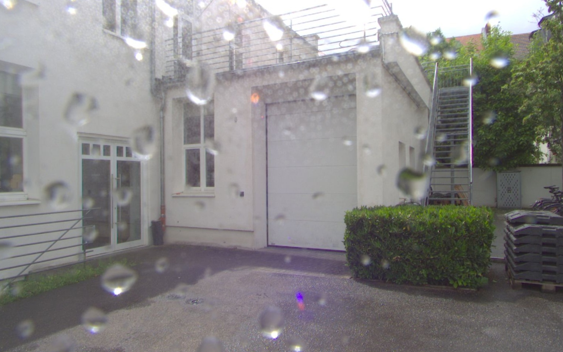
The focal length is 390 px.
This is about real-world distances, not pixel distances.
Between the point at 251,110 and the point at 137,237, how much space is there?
4.34 meters

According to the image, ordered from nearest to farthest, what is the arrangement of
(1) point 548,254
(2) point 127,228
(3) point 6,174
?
1. (1) point 548,254
2. (3) point 6,174
3. (2) point 127,228

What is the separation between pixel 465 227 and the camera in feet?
17.5

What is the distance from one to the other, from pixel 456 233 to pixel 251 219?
4.77m

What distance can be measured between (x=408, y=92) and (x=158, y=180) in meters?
6.89

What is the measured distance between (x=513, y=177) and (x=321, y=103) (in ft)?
36.3

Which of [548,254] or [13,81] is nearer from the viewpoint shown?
[548,254]

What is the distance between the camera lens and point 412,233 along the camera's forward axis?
18.1ft

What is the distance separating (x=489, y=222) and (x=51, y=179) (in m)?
7.66

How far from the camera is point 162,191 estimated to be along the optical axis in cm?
1002

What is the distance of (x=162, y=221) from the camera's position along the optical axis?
9962 millimetres

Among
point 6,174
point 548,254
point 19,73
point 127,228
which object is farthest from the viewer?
point 127,228

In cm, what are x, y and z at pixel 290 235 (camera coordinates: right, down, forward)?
(20, 137, 932)

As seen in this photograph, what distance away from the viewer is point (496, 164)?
16296mm

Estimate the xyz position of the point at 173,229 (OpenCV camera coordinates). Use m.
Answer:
(-2.82, 1.34, 10.08)

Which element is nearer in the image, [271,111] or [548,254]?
[548,254]

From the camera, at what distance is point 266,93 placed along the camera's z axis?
9492mm

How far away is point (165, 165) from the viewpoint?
10.1 meters

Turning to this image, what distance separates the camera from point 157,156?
10142 mm

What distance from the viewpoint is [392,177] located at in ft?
27.8

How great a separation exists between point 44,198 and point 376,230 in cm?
615

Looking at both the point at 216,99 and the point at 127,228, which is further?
the point at 127,228

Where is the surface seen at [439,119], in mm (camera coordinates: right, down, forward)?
(6384, -2197, 16021)
